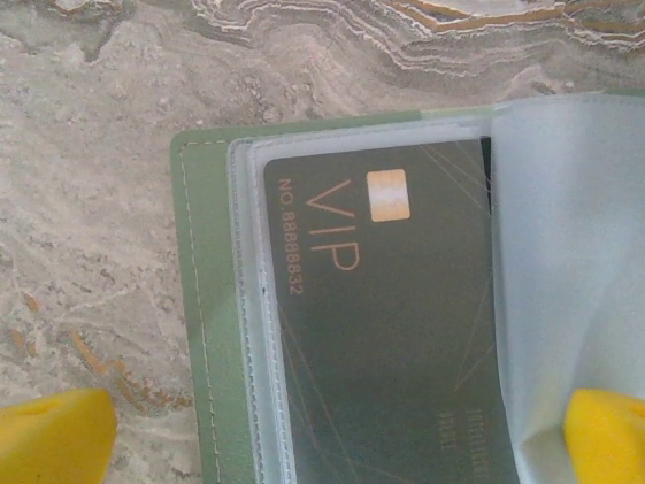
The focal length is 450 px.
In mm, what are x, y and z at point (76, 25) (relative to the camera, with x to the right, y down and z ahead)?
(-63, -55, 116)

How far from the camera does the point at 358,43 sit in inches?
4.43

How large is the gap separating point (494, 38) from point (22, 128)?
0.396 ft

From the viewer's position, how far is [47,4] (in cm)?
11.7

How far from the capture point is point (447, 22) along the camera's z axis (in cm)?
11.2

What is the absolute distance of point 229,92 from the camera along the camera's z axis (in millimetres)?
113

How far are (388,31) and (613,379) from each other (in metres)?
0.10

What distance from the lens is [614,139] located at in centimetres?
9.3

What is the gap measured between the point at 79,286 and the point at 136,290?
0.046 feet

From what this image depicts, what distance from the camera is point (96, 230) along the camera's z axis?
11.1 cm

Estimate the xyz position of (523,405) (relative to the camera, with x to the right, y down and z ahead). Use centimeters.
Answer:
(4.4, 3.6, 9.7)

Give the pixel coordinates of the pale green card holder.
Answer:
(200, 314)

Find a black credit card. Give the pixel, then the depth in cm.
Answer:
(384, 348), 9.6 cm

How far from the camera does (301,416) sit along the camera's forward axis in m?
0.10

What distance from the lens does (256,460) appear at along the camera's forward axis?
0.319 feet

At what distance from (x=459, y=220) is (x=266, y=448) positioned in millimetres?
65
